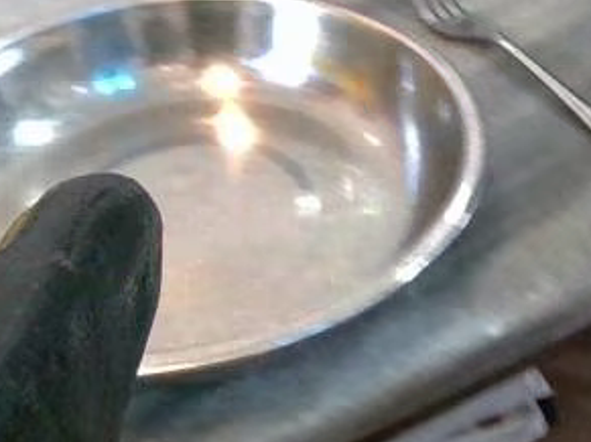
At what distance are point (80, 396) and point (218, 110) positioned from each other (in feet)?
0.66

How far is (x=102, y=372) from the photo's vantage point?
0.08 meters

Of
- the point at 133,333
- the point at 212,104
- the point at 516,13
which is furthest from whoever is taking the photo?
the point at 516,13

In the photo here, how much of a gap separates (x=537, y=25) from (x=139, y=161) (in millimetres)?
169

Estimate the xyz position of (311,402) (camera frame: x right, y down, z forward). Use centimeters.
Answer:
(0.4, 4.2, 19.5)

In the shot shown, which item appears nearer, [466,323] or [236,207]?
[466,323]

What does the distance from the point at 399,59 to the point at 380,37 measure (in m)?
0.01

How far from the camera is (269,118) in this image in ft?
0.88

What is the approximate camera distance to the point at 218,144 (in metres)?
0.26

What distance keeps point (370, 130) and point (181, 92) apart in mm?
65

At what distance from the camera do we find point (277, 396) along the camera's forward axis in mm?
196

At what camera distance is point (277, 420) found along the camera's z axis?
0.19 m

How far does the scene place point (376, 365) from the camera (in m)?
0.20

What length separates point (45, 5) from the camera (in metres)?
0.35

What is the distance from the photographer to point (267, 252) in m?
0.23

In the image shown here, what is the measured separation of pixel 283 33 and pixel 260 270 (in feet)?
0.29

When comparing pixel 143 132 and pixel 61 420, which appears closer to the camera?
pixel 61 420

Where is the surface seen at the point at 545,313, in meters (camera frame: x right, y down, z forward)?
(0.066, 0.024, 0.214)

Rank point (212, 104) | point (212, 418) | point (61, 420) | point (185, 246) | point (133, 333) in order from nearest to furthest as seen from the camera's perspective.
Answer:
point (61, 420) < point (133, 333) < point (212, 418) < point (185, 246) < point (212, 104)

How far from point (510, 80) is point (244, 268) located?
0.13m

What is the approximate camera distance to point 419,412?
0.21 metres

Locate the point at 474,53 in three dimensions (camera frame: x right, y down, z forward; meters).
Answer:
(0.068, -0.064, 0.305)
